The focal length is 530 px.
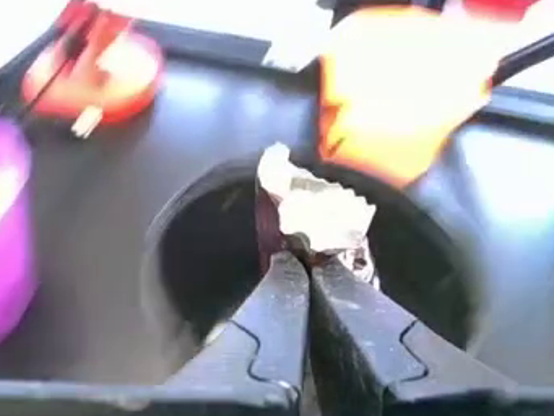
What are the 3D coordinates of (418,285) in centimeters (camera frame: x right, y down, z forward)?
(8.7, 4.8, 33.5)

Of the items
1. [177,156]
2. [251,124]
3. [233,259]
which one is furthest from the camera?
[251,124]

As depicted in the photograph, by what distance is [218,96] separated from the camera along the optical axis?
2.008 feet

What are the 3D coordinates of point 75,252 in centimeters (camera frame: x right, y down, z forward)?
(-17.1, 3.8, 43.6)

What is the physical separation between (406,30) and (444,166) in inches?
5.84

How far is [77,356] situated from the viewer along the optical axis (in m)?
0.371

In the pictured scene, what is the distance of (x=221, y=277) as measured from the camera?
0.371 metres

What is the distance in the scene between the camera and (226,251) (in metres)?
0.359

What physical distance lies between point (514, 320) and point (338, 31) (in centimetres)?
33.6

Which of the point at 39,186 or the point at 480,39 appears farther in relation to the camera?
the point at 480,39

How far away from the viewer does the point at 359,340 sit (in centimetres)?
6.9

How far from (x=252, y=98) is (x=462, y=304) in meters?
0.391

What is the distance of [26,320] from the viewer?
38.6cm

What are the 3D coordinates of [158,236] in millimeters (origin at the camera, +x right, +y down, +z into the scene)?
(-65, 15, 284)

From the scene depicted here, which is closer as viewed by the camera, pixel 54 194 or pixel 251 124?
pixel 54 194

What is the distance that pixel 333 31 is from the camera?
576 millimetres

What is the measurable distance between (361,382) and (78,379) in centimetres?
34.4

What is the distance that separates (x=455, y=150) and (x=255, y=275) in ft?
0.996

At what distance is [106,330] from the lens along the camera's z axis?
0.388 m

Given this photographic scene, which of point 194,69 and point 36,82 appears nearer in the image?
point 36,82

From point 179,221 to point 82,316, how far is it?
5.83 inches

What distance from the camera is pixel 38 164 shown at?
0.504 metres

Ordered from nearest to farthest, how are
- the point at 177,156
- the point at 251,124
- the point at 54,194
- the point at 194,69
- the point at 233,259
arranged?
1. the point at 233,259
2. the point at 54,194
3. the point at 177,156
4. the point at 251,124
5. the point at 194,69
